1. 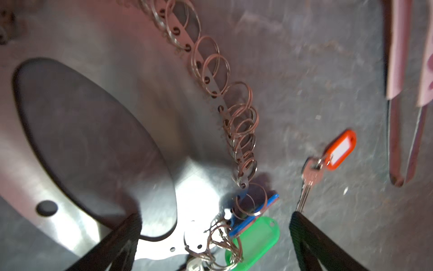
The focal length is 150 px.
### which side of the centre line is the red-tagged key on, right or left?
right

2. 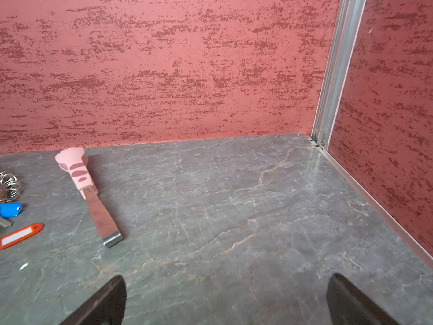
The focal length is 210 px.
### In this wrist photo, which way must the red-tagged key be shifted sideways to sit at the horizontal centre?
right

